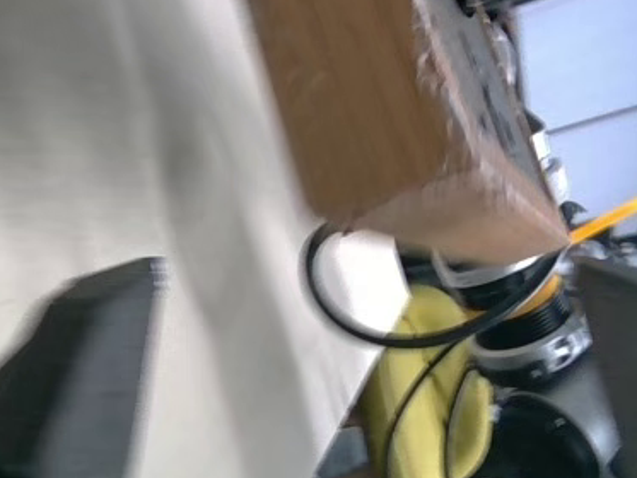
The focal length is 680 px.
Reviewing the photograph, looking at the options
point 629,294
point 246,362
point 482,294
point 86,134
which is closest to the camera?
point 629,294

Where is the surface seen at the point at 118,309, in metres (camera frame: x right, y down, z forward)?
(-0.025, 0.009, 0.084)

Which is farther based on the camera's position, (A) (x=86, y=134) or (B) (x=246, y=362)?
(B) (x=246, y=362)

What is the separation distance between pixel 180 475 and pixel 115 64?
157mm

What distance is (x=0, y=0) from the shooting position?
0.687 ft

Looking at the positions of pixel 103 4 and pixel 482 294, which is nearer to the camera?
pixel 103 4

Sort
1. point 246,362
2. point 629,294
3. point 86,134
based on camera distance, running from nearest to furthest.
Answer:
point 629,294 < point 86,134 < point 246,362

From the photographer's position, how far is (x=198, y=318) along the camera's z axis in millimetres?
269

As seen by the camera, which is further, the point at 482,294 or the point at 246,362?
the point at 482,294

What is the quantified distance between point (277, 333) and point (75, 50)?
0.545 ft

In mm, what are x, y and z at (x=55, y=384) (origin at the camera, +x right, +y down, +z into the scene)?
(-26, 15, 66)

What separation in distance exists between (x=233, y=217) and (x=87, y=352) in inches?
10.02

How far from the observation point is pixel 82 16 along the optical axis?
0.824 feet

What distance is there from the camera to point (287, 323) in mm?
356

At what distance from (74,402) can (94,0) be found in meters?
0.23

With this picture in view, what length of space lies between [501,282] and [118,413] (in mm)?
299

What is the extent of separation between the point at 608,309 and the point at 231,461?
0.649ft

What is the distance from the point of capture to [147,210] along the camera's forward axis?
25.5 cm

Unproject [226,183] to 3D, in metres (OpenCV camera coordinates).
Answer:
(-0.045, -0.027, 0.329)

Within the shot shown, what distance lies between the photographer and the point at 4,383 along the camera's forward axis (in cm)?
6.7

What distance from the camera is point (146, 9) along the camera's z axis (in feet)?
0.98

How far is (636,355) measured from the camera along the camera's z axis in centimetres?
8.9

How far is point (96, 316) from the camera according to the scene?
0.253 ft
